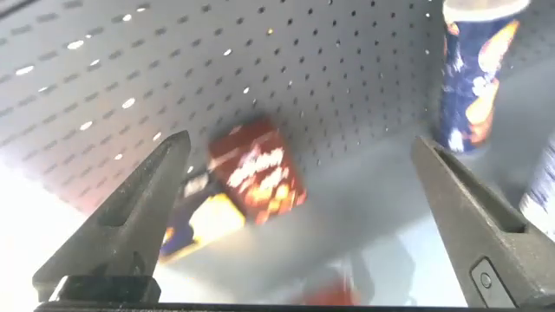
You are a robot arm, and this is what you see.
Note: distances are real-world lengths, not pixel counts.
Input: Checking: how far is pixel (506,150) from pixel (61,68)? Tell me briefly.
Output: From pixel (506,150) to pixel (61,68) it is 0.547 m.
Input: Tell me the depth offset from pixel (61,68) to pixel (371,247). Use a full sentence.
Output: Measured from the camera, pixel (371,247) sits behind pixel (61,68) by 0.081 m.
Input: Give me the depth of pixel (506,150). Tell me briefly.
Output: In camera coordinates, pixel (506,150) has a depth of 0.391 m.
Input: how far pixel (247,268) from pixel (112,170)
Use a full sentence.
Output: A straight line from pixel (247,268) to pixel (112,170) would be 0.218 m long.
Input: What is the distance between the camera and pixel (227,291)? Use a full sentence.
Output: The estimated depth of pixel (227,291) from the camera is 0.372 m.
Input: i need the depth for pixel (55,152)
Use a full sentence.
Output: The distance between the camera and pixel (55,152) comes out to 0.320 m.
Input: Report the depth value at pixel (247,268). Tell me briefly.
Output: The distance from the camera to pixel (247,268) is 0.385 m.
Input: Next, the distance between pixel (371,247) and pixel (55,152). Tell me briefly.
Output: The Euclidean distance from pixel (371,247) to pixel (55,152) measures 0.389 m.
